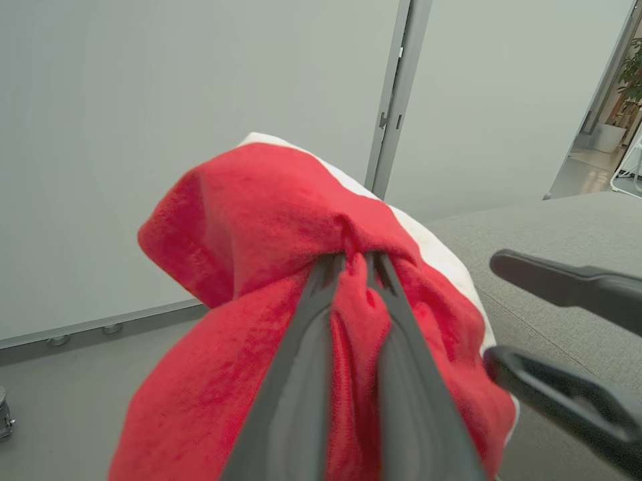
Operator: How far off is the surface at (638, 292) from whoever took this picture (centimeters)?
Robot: 10.7cm
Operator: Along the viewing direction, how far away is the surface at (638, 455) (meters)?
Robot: 0.071m
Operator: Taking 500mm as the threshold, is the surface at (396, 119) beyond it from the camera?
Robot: yes
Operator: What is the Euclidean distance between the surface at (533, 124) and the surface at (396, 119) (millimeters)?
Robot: 620mm
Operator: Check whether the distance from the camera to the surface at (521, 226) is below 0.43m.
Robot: no
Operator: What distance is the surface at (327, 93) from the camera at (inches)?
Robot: 27.9in
